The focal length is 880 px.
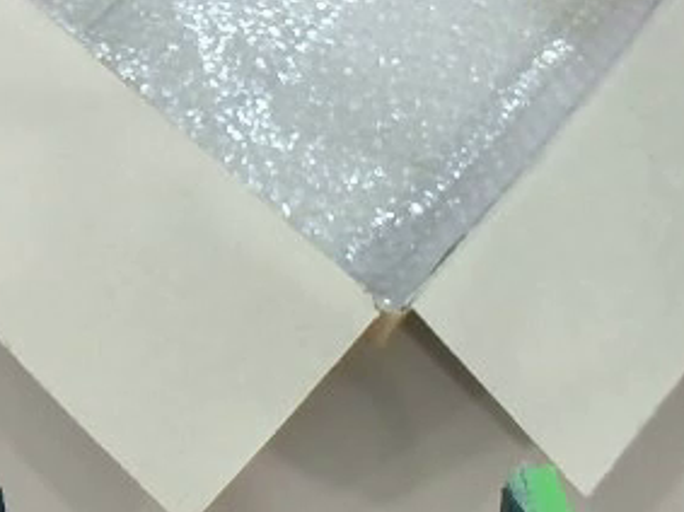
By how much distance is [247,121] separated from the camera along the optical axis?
434 millimetres

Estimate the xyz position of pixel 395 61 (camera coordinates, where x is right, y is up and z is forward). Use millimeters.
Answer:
(29, 99, 442)

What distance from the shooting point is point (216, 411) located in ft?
1.124

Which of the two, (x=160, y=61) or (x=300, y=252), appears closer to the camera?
(x=300, y=252)

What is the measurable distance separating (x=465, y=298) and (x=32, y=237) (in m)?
0.182

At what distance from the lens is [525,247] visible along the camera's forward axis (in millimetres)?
325

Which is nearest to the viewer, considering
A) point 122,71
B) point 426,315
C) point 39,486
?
point 426,315

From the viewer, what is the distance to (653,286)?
1.151 feet

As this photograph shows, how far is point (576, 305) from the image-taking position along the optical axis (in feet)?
1.105

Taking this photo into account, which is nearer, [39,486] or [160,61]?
[39,486]

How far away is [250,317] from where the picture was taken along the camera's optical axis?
33.4 cm

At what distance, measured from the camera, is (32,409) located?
411 millimetres

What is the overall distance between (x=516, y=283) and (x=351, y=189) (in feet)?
0.415

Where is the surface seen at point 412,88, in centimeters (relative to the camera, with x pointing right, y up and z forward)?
(3.7, 8.5, 44.0)

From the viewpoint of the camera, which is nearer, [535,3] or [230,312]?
[230,312]

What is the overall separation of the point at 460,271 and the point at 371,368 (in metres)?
0.117

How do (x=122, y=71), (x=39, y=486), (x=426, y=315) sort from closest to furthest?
(x=426, y=315) → (x=39, y=486) → (x=122, y=71)

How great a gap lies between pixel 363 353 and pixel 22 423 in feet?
0.566

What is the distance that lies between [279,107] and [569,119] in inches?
6.35

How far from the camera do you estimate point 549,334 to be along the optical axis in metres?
0.334

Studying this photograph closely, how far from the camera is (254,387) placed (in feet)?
1.102

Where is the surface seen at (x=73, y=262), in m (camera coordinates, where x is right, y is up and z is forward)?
(-0.111, -0.003, 0.352)
